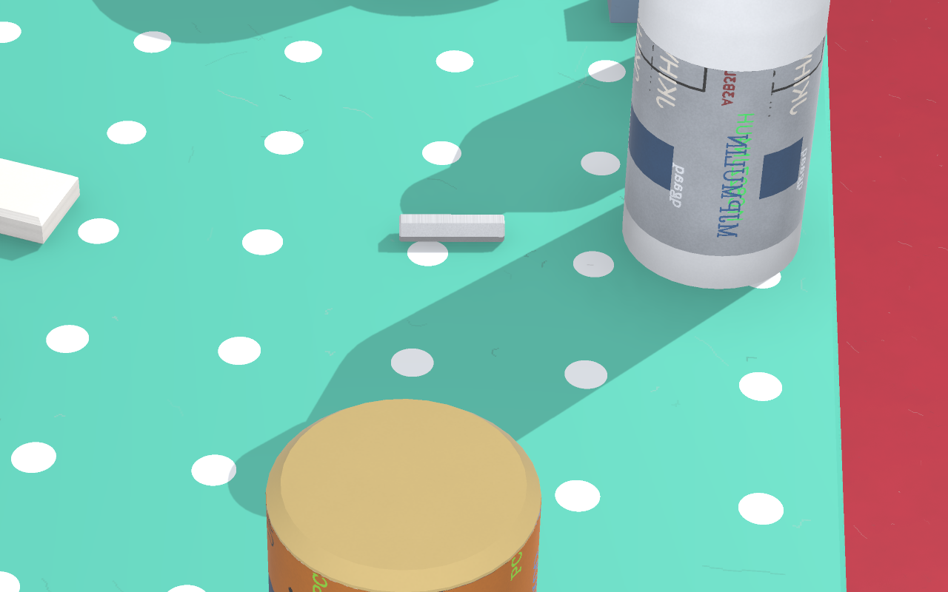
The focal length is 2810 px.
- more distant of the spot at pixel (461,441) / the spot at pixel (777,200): The spot at pixel (777,200).
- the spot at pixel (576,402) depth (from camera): 0.94 m.
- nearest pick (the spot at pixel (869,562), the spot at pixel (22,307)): The spot at pixel (22,307).
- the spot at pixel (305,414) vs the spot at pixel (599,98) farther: The spot at pixel (599,98).
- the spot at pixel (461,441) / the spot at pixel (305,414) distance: 0.18 m.
